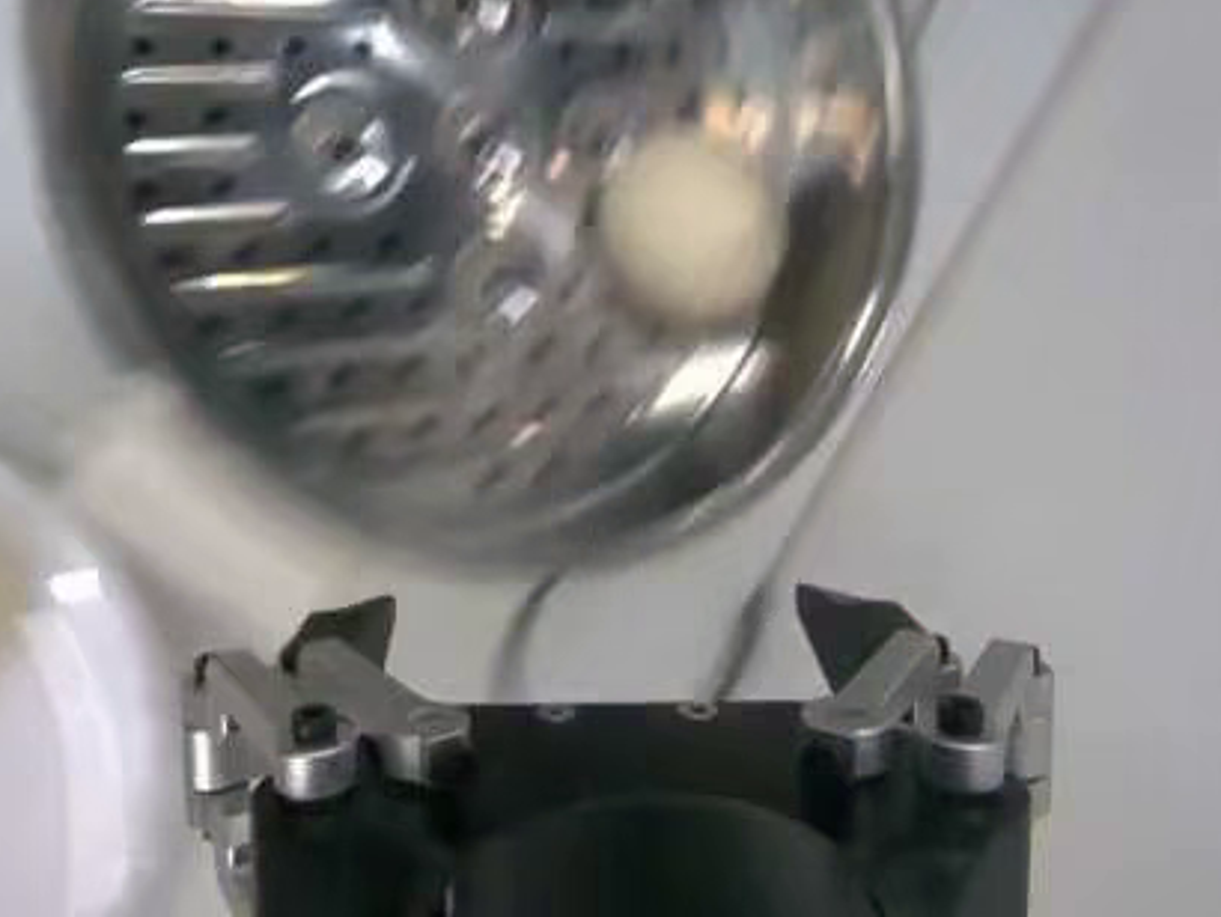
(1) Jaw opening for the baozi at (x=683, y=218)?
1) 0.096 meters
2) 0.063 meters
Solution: 2
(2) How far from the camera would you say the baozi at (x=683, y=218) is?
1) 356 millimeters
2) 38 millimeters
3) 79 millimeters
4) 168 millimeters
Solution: 1
